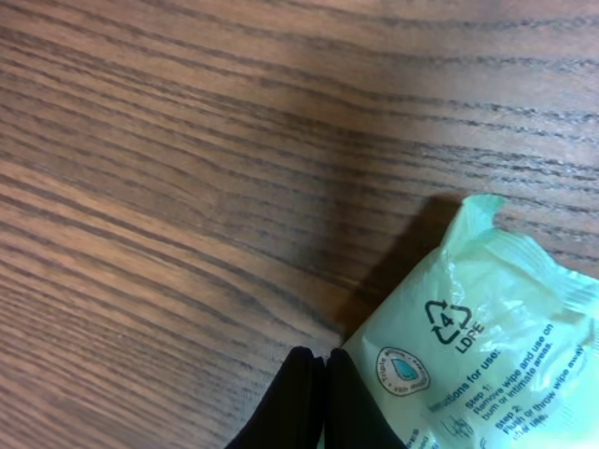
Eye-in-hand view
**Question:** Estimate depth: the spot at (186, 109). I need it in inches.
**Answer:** It's 4.6 in away.

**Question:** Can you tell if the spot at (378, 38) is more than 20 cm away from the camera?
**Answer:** no

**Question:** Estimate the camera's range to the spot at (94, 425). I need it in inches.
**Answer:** Its depth is about 5.5 in.

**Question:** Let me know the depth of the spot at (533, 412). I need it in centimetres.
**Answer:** It's roughly 7.9 cm from the lens.

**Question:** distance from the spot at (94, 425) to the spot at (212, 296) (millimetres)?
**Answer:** Roughly 65 mm in a straight line.

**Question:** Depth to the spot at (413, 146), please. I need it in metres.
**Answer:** The depth is 0.103 m.

